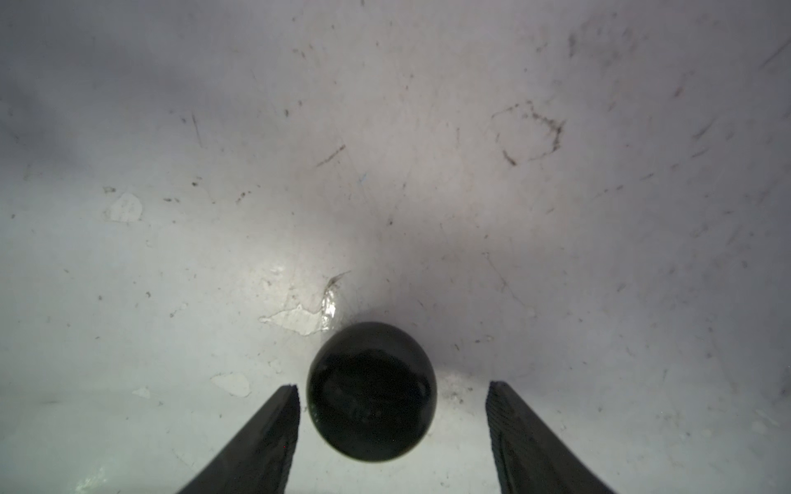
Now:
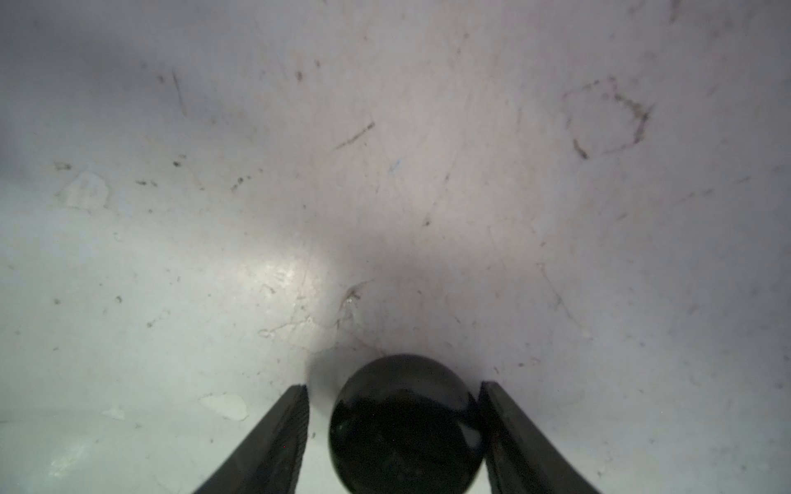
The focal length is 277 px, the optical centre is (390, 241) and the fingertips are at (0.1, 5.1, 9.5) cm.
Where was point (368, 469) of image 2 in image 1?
[337, 418]
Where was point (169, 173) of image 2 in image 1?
[189, 192]
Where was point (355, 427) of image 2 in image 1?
[327, 380]
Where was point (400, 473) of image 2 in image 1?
[363, 417]
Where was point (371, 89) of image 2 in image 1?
[341, 120]
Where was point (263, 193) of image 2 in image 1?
[261, 204]
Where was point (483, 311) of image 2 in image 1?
[441, 294]
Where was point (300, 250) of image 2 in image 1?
[290, 249]
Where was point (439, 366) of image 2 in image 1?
[400, 332]
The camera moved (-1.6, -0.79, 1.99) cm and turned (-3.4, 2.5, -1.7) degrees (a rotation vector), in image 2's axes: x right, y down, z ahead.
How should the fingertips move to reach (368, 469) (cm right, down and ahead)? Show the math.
Match in image 1: (337, 418)
Lens distortion: small
Without the rotation = (337, 418) rotated by (3.4, -2.5, 1.7) degrees = (322, 395)
Shift in y = 395 - 469 = -74 px
Pixels from centre = 395 - 241 = 154 px
Depth = (focal length × move down - pixels from centre × move ahead) / shift = (277 × (-0.79) - 154 × 1.99) / (-74) = (-218.83 - 306.46) / (-74) = -525.29 / (-74) = 7.1 cm
Right of the camera ≈ -0.6 cm
Down from the camera ≈ 5.5 cm
From the fingertips = (right, down, depth) - fingertips = (-0.6, 5.5, 7.1) - (0.1, 5.1, 9.5) = (-0.7, 0.4, -2.4) cm
Between the fingers? yes
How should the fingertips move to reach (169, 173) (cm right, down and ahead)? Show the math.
Match in image 1: (189, 192)
Lens distortion: small
Without the rotation = (189, 192) rotated by (3.4, -2.5, 1.7) degrees = (169, 166)
Shift in y = 166 - 173 = -7 px, too small to triangulate
Estimated depth ≈ 8.8 cm
Right of the camera ≈ -7.1 cm
Down from the camera ≈ -2.0 cm
From the fingertips = (right, down, depth) - fingertips = (-7.1, -2.0, 8.8) - (0.1, 5.1, 9.5) = (-7.2, -7.1, -0.7) cm
Between the fingers? no
